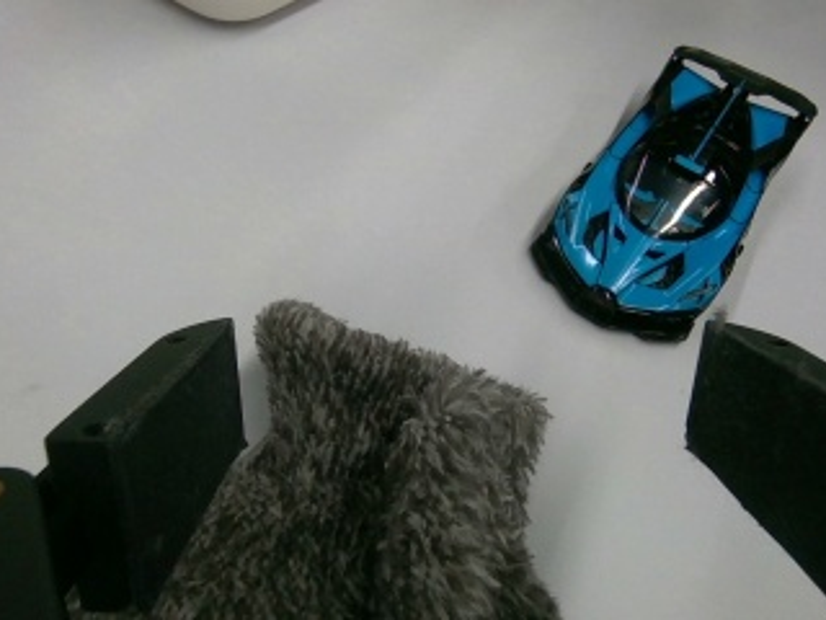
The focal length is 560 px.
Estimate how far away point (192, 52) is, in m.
0.274
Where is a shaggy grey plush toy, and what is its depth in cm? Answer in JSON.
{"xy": [365, 525], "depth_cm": 12.0}
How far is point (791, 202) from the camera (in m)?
0.262
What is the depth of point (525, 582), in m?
0.109
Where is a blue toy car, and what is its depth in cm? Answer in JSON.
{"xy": [638, 246], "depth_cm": 20.7}
